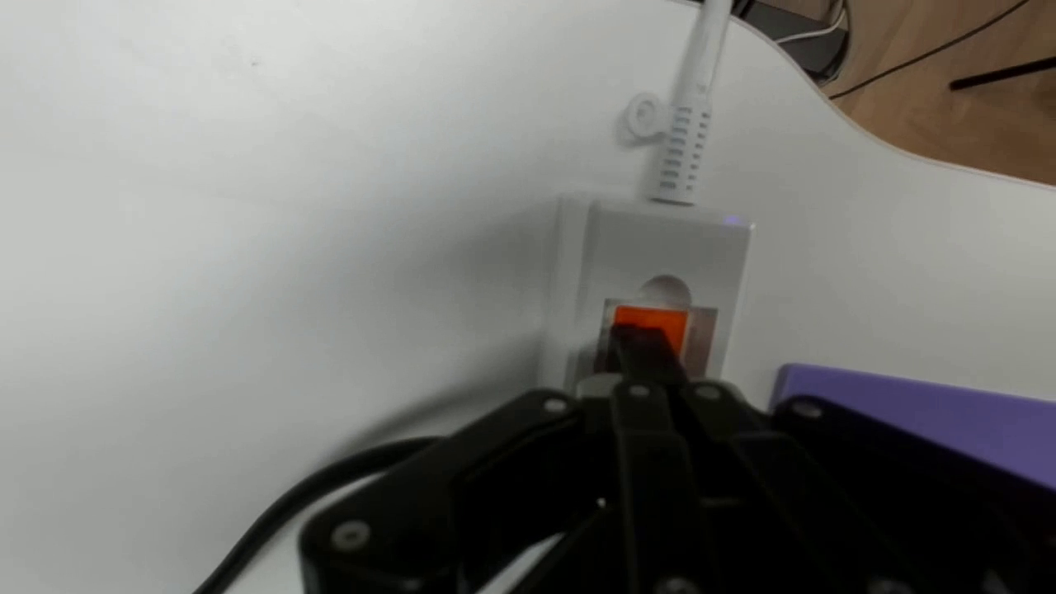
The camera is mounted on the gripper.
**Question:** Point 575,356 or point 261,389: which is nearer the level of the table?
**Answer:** Point 261,389 is lower.

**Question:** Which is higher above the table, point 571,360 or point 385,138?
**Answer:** It's point 571,360.

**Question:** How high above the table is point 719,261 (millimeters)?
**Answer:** It's 39 millimetres up.

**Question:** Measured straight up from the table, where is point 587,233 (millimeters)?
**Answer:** It's 37 millimetres up.

